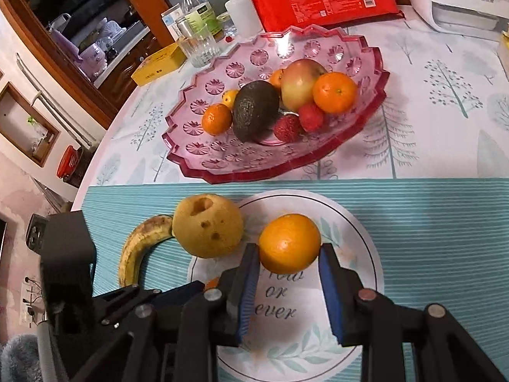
Moving leftward in the image from the avocado, is the gripper heading toward or away from the banana?
toward
Which way, left or right, should the view swing so the shot moves off the banana and onto the avocado?
right
